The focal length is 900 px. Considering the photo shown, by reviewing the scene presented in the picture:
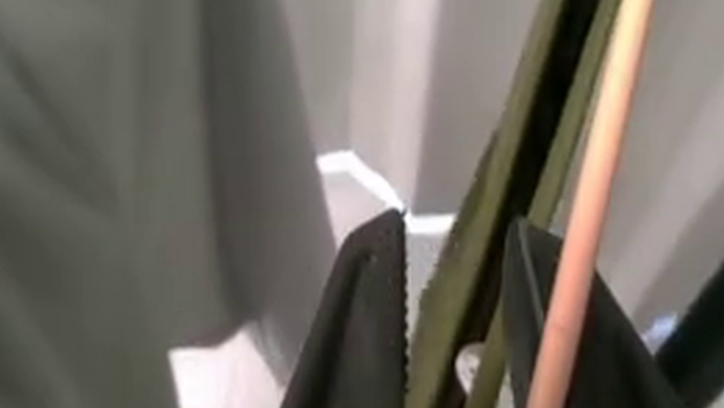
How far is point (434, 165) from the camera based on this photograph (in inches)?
50.11

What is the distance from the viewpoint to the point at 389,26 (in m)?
1.144

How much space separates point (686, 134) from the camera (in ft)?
3.263

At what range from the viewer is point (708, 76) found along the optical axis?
0.927 metres

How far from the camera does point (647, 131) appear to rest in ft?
3.373

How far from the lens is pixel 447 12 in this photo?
1.043 m

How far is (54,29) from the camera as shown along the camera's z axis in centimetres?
33.3

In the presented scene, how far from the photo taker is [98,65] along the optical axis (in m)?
0.361

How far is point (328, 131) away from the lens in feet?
4.533
